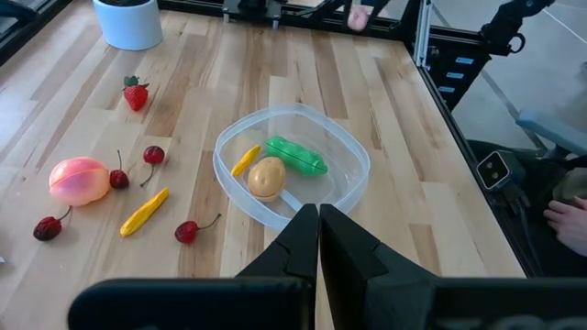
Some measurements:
Q: depth of pixel (x=359, y=113)
A: Pixel (x=359, y=113) sits about 0.510 m away.
Q: depth of pixel (x=16, y=214)
A: Pixel (x=16, y=214) sits about 0.313 m away.
Q: depth of pixel (x=366, y=119)
A: Pixel (x=366, y=119) sits about 0.502 m away.
Q: depth of pixel (x=532, y=97)
A: Pixel (x=532, y=97) sits about 2.223 m away.
Q: depth of pixel (x=514, y=101)
A: Pixel (x=514, y=101) sits about 2.158 m away.
